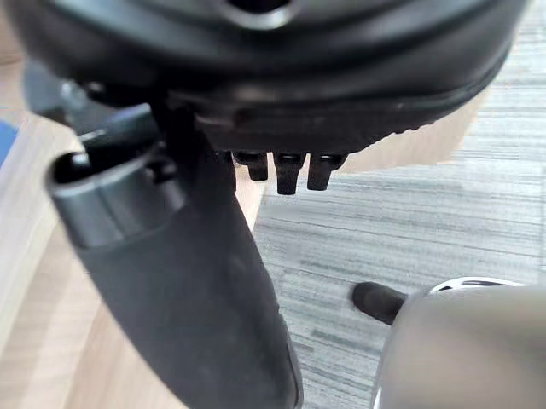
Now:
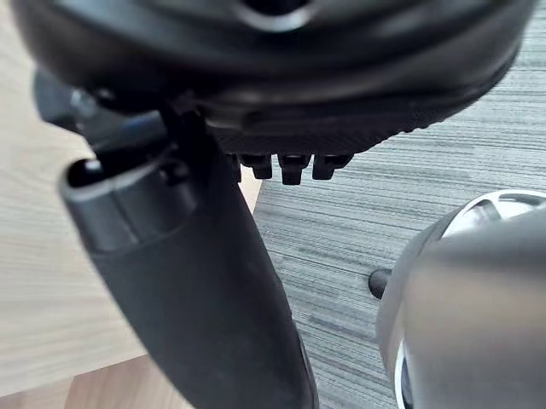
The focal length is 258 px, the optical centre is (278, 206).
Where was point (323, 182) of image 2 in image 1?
[323, 195]
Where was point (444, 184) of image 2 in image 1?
[438, 194]
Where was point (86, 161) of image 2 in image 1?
on the gripper
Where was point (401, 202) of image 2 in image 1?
[398, 213]
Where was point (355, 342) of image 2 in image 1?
[359, 355]
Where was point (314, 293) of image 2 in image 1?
[316, 306]
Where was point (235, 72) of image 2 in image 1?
on the gripper
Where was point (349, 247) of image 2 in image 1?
[349, 258]
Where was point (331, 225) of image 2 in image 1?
[331, 236]
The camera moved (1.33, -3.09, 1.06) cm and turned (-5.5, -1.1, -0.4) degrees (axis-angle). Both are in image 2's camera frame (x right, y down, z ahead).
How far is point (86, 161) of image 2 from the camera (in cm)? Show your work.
In image 1: it moves with the camera, so can't triangulate
Depth ≈ 5.0 cm
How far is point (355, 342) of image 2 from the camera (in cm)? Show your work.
In image 1: (359, 355)
Lens distortion: small
With the camera's turn undone = (359, 355) rotated by (5.5, 1.1, 0.4) degrees = (359, 325)
Disparity in y = 325 - 342 = -17 px
Pixels from centre = 325 - 206 = 119 px
Depth = (focal length × move down - pixels from centre × move ahead) / disparity = (258 × (-3.09) - 119 × 1.06) / (-17) = (-797.22 - 126.14) / (-17) = -923.36 / (-17) = 54.3 cm
